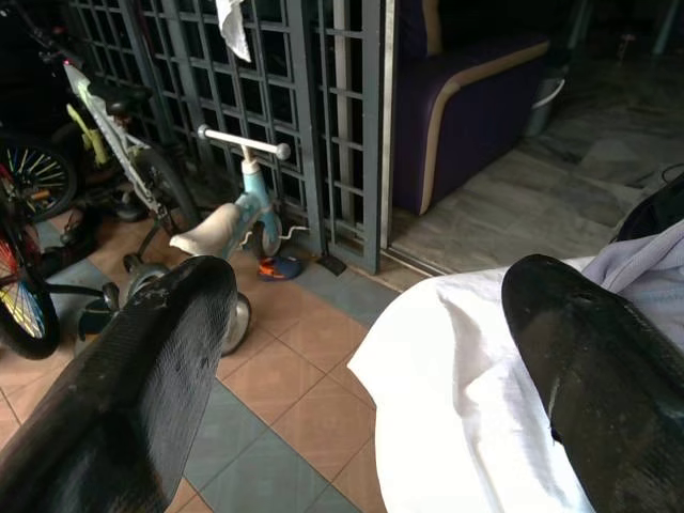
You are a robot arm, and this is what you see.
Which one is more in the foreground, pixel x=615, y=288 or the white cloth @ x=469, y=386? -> pixel x=615, y=288
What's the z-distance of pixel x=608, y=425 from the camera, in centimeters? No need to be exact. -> 7
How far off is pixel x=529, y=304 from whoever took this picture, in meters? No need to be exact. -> 0.09
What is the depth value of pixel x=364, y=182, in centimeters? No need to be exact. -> 113
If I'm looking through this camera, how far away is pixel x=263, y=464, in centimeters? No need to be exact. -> 91
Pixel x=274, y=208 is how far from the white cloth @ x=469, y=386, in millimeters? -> 1063
